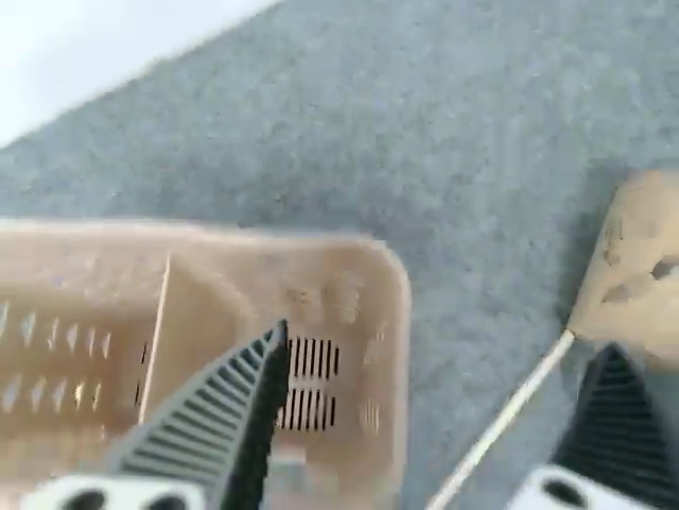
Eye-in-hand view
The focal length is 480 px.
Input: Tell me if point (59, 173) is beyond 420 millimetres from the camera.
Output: No
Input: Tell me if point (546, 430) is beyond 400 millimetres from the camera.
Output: No
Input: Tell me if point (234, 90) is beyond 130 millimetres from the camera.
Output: Yes
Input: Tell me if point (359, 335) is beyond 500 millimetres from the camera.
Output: No
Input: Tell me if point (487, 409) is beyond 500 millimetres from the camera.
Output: No
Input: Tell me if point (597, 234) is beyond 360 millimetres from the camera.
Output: No
